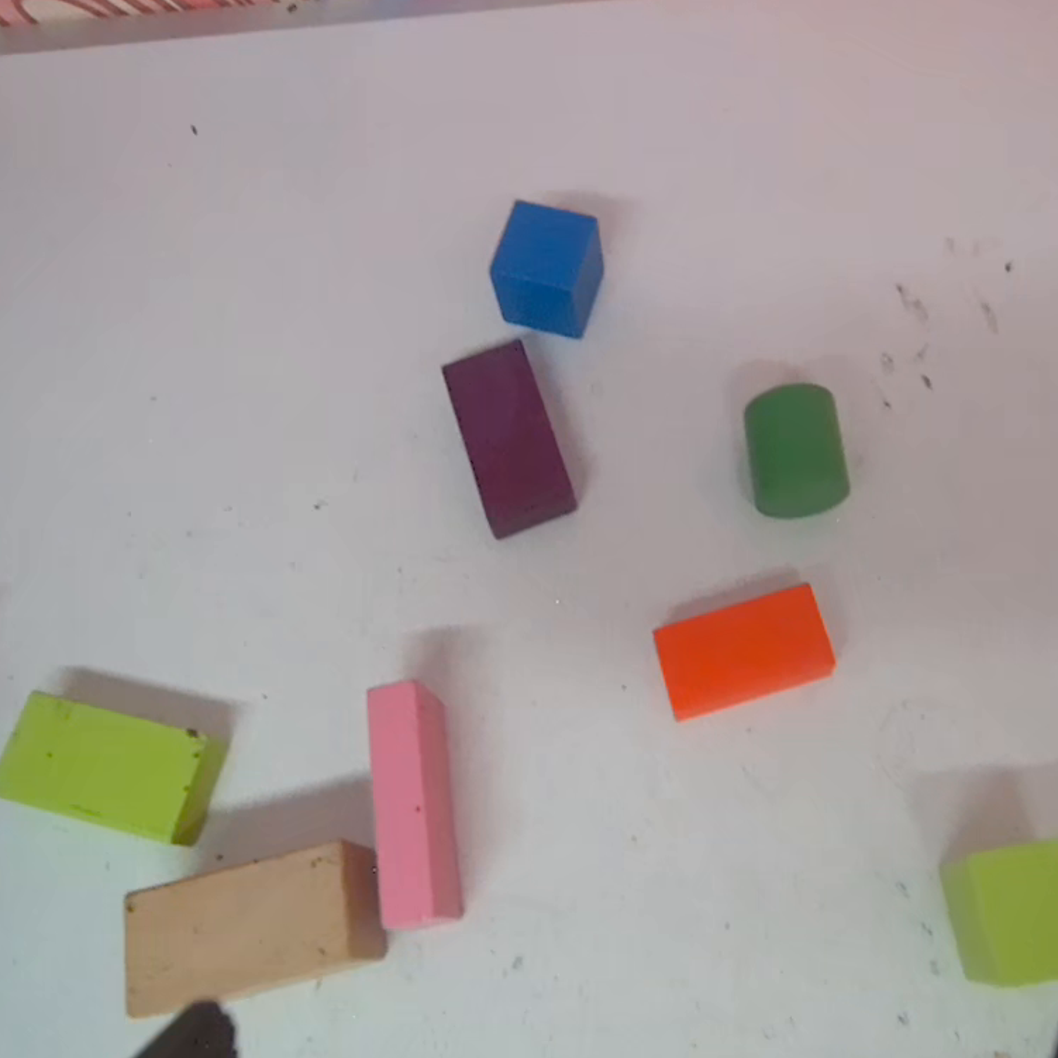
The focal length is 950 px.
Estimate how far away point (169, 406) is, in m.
0.35
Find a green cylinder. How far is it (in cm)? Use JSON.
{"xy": [796, 455], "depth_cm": 29.5}
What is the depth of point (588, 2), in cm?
41.0
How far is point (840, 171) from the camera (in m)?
0.37
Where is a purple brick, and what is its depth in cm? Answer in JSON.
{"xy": [514, 455], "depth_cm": 31.3}
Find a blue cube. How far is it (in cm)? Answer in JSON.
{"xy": [552, 250], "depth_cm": 32.6}
